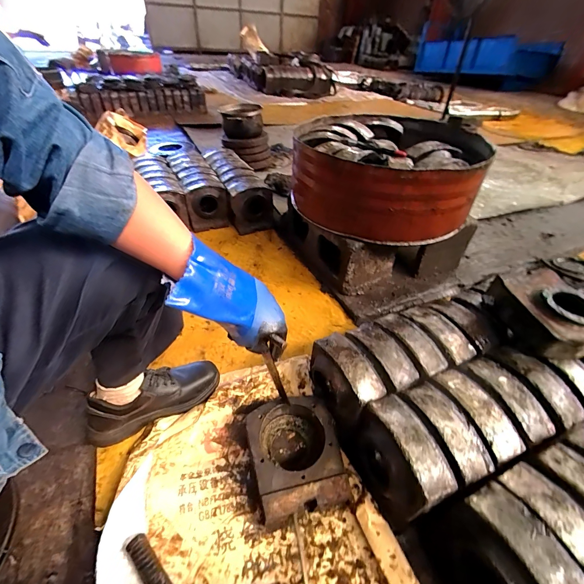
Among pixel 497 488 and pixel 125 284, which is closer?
pixel 125 284

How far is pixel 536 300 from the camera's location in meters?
0.59

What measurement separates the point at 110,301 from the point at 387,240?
2.164 ft

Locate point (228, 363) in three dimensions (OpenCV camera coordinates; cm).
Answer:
(-15.9, 17.8, 76.8)

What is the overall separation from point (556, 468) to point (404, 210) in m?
0.56

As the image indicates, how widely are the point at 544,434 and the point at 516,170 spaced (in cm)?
166.9

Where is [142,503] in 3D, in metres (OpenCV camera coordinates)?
(-0.258, 0.364, 0.527)

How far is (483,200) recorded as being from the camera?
1.40 meters

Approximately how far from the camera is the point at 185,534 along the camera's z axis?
19.56 inches

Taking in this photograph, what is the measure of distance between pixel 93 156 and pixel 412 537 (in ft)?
2.30

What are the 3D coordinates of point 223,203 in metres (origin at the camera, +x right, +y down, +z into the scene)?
(-0.275, -0.357, 1.229)

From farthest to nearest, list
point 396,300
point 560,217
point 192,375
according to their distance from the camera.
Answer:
point 560,217
point 396,300
point 192,375

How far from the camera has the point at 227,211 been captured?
124.7 centimetres

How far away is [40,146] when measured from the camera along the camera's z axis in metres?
0.25

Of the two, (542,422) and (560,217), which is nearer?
(542,422)

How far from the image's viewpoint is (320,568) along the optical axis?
1.566 feet

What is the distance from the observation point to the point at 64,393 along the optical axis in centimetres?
67.8

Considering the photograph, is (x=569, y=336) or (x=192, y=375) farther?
(x=192, y=375)

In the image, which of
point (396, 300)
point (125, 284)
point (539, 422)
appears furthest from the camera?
point (396, 300)

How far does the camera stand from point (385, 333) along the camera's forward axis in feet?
2.03

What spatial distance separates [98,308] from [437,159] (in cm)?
75.6

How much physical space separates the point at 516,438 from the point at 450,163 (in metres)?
0.59

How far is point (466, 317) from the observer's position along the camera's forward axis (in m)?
0.66
